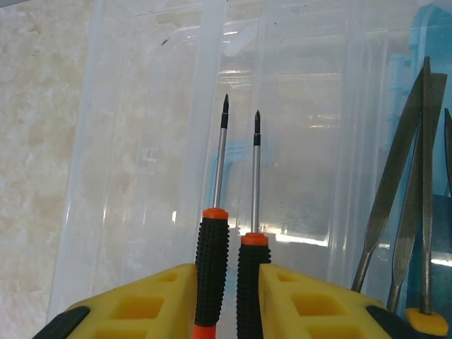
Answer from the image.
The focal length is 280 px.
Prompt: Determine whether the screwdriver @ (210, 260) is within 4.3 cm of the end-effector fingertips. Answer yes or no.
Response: yes

